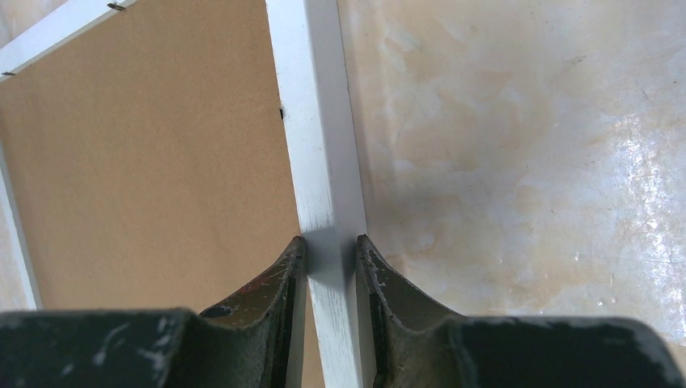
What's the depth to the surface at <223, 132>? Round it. Approximately 17 cm.
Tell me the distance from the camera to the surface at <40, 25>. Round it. Approximately 22 cm.
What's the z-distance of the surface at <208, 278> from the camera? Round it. Approximately 19 cm.
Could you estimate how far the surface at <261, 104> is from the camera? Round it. Approximately 15 cm.
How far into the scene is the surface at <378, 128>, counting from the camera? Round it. Approximately 15 cm.
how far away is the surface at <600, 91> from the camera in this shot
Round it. Approximately 11 cm.
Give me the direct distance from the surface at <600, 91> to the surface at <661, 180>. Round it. Approximately 3 cm.
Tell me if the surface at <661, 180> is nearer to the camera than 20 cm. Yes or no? Yes.
